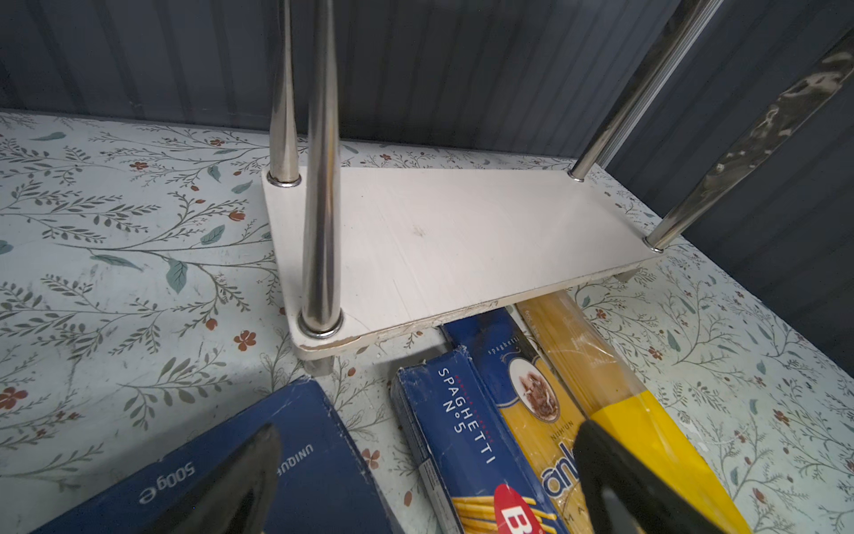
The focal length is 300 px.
How far ahead along the tool axis is the flower-printed table sheet at pixel <147, 341> from the TCP? Report lengths in centimetres. Roughly is fine. Say it as you would aloud.
Twelve centimetres.
In order to align with the flower-printed table sheet at pixel <147, 341>, should the arm translate left or right?
Left.
